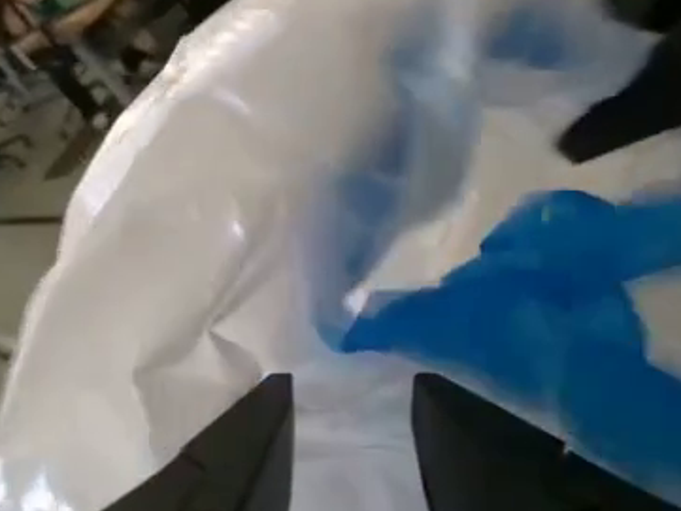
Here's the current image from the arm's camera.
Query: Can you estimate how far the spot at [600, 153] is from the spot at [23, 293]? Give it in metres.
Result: The distance is about 3.35 m.
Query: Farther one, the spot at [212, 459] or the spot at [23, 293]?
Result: I think the spot at [23, 293].
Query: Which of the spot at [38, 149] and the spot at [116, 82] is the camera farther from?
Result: The spot at [38, 149] is the farther one.
